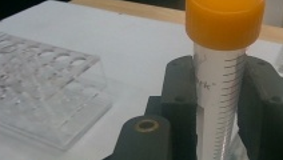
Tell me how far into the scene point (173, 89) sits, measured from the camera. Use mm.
80

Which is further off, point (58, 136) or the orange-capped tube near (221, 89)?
point (58, 136)

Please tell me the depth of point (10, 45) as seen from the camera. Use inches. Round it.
15

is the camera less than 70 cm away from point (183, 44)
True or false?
True

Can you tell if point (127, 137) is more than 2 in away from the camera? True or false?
True

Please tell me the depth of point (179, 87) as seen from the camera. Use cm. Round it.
8

